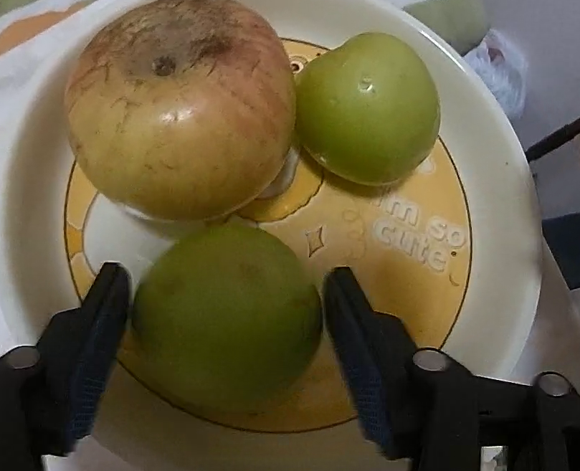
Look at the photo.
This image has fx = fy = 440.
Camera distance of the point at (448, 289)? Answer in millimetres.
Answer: 172 millimetres from the camera.
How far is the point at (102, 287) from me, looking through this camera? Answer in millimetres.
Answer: Roughly 101 millimetres.
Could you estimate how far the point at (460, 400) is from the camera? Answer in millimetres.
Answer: It's about 72 millimetres away.
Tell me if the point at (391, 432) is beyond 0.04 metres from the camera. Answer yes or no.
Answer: Yes
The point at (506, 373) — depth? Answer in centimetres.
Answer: Depth: 13.8 centimetres.
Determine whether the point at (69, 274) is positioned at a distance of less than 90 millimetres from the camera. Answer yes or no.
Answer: No
